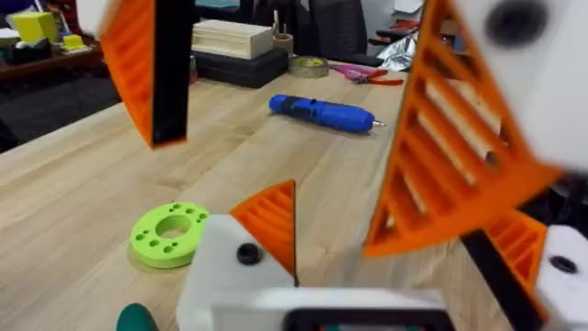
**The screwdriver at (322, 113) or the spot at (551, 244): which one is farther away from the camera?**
I think the screwdriver at (322, 113).

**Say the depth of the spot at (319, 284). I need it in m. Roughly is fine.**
0.34 m.

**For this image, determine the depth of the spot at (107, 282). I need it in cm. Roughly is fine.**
About 33 cm from the camera.

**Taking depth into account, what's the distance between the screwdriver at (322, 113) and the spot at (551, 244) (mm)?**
Somewhere around 462 mm.

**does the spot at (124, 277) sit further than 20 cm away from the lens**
Yep.

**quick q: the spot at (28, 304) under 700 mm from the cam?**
Yep.

